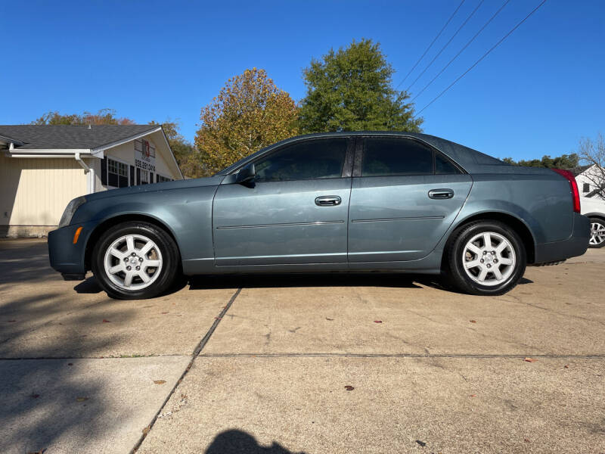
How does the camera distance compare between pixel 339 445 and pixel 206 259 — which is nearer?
pixel 339 445

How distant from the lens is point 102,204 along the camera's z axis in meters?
4.05

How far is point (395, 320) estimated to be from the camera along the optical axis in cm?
331

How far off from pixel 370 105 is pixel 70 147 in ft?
66.4

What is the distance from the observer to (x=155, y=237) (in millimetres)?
4004

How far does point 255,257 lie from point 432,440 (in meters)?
2.57

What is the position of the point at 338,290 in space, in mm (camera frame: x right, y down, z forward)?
(385, 684, 4395)

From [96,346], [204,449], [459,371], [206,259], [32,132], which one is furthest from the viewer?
[32,132]

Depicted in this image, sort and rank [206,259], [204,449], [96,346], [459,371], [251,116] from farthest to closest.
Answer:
[251,116], [206,259], [96,346], [459,371], [204,449]

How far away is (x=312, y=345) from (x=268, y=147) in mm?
2198

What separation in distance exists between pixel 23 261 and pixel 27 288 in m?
3.31

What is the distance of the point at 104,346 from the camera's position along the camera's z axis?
9.07 ft

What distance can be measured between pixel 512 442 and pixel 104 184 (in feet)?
51.4

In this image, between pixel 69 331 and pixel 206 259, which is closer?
pixel 69 331

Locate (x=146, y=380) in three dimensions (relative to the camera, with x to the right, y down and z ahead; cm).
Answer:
(-85, 84, 223)

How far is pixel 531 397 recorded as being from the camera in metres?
2.04

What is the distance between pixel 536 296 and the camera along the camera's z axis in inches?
166

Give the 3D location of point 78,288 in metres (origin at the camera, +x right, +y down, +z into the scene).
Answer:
(-2.61, 0.72, 4.77)

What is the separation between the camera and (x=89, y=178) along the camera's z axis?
45.8 ft

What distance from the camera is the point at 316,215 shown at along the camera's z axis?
13.0ft

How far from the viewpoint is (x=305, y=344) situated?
2.78 metres

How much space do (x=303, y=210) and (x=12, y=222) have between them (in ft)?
46.2

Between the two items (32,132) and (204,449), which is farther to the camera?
(32,132)
